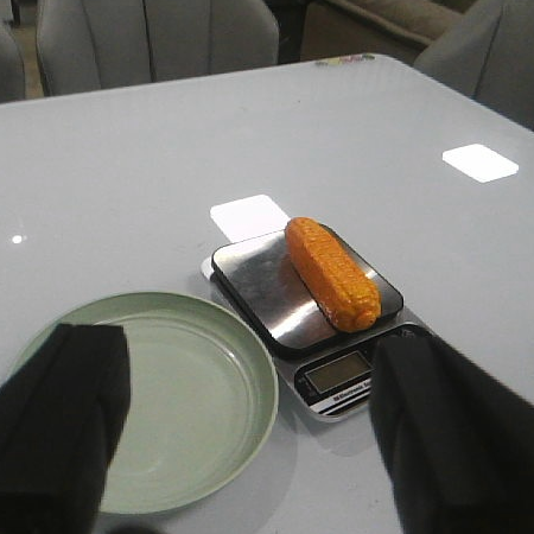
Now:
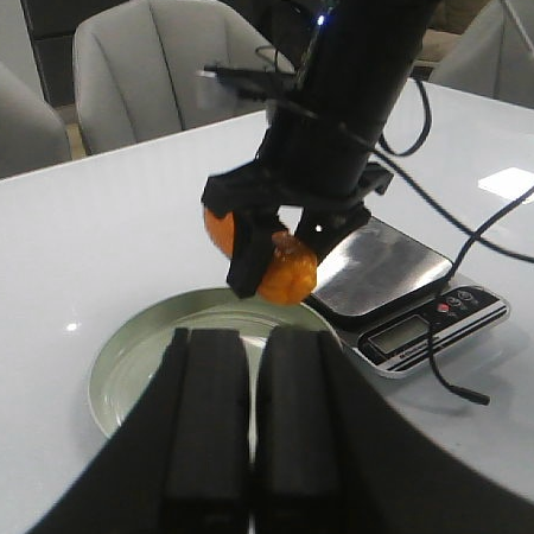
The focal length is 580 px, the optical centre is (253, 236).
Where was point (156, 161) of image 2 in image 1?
[115, 117]
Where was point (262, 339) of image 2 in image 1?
[197, 355]
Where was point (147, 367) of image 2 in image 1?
hidden
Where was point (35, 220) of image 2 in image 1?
out of view
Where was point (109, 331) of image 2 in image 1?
[36, 321]
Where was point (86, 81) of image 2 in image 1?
[51, 6]
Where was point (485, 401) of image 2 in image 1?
hidden
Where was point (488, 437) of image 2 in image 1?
hidden
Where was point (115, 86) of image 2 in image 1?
[83, 15]
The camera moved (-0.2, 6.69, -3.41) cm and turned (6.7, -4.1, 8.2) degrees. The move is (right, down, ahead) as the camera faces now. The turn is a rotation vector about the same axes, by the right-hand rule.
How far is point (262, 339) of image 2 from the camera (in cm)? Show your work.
Match in image 1: (197, 355)
Lens distortion: small
With the camera's turn undone = (197, 355) rotated by (-6.7, 4.1, -8.2) degrees = (260, 431)
Shift in y = 431 − 339 = 92 px
Pixels from centre = 431 − 236 = 195 px
Depth = (focal length × move down − pixels from centre × move ahead) ÷ shift = (580 × 6.69 − 195 × (-3.41)) ÷ 92 = (3880.2 − (-664.95)) ÷ 92 = 4545.15 ÷ 92 = 49.4 cm
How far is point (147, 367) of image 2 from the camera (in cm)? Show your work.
Match in image 1: hidden, so can't triangulate
Estimated depth ≈ 47.3 cm
